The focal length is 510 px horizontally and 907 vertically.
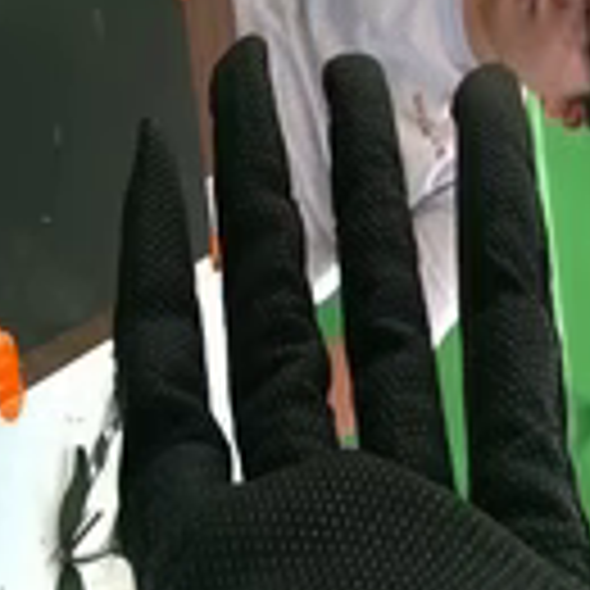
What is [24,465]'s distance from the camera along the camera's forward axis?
19.0 centimetres

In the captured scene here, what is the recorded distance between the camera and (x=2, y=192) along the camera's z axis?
0.626 feet

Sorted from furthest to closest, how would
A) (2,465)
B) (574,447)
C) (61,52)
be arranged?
(574,447) > (61,52) > (2,465)

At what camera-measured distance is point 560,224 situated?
1.18m

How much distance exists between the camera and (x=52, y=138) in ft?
0.72

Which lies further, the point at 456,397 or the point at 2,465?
the point at 456,397

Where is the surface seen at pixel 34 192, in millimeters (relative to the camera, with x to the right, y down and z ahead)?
(-99, -22, 205)

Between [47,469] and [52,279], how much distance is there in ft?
0.14

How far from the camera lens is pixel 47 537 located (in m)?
0.20

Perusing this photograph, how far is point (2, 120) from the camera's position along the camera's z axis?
0.19 m

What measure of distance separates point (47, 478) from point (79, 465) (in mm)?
16

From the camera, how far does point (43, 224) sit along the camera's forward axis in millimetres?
210

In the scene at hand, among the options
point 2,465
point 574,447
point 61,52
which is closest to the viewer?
point 2,465

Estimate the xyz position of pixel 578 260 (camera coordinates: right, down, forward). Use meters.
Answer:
(0.683, -0.044, 1.167)

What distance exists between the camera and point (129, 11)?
28.7cm

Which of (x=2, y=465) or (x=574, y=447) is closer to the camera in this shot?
(x=2, y=465)

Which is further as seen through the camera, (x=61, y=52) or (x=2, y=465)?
(x=61, y=52)

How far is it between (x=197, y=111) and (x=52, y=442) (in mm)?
194

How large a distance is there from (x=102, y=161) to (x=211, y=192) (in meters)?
0.13

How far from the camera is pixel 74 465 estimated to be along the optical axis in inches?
8.42

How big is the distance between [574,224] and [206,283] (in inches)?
43.29

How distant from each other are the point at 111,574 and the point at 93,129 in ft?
0.36

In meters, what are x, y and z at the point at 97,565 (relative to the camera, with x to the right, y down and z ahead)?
(-0.079, 0.061, 0.221)
